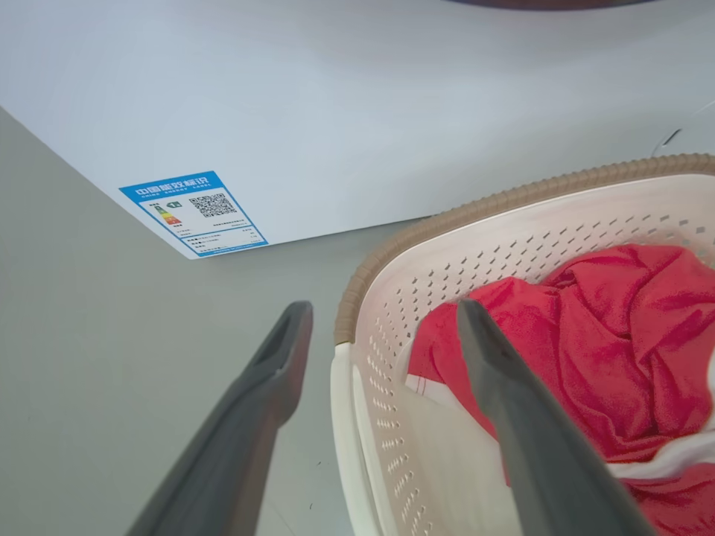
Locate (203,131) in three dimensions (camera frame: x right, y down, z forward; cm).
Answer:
(-9.3, -8.3, 22.3)

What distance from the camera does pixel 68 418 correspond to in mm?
367

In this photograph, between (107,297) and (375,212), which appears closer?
(375,212)

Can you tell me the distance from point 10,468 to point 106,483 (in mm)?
106

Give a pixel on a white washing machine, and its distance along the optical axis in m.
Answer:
(362,112), 0.218 m

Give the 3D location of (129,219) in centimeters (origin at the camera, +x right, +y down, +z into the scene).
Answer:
(-26.8, -5.7, 44.3)

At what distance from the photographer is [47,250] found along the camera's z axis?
445 millimetres

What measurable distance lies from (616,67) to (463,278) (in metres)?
0.168

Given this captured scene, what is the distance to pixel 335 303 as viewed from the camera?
367 millimetres

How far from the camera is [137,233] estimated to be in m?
0.435

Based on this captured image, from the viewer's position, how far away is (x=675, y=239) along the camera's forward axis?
0.781ft

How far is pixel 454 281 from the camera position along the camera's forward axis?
0.892ft

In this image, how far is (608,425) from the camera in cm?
22.8

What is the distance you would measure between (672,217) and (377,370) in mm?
231

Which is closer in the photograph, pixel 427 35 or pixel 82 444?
pixel 427 35

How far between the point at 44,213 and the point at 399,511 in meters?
0.524

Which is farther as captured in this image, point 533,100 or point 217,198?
point 217,198

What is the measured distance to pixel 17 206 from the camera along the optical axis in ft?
1.554

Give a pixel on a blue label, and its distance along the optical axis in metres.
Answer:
[192,214], 0.306 metres
